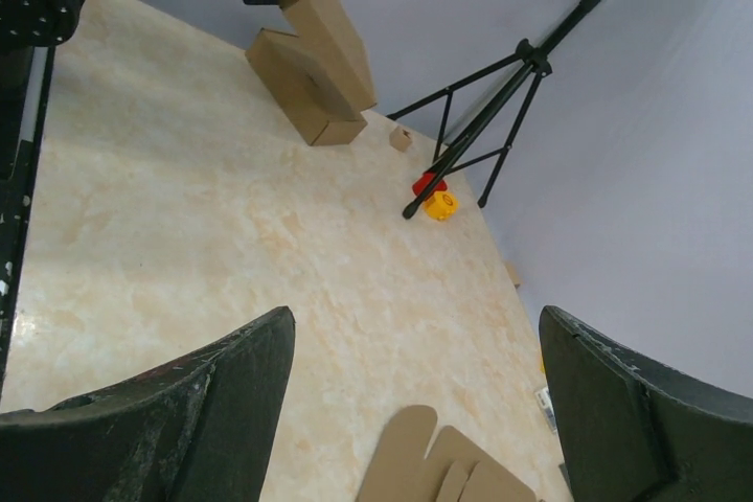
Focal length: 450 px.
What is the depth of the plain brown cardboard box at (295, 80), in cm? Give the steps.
Real size ≈ 19.7 cm
Opposite edges: (258, 34), (345, 143)
Size in the image = √((345 - 258)² + (143 - 34)²) = 139 px
Depth = focal length · real size / size in the image = 450 · 19.7 / 139 = 63.8 cm
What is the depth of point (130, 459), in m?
0.07
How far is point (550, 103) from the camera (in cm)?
90.1
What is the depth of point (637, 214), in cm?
75.1
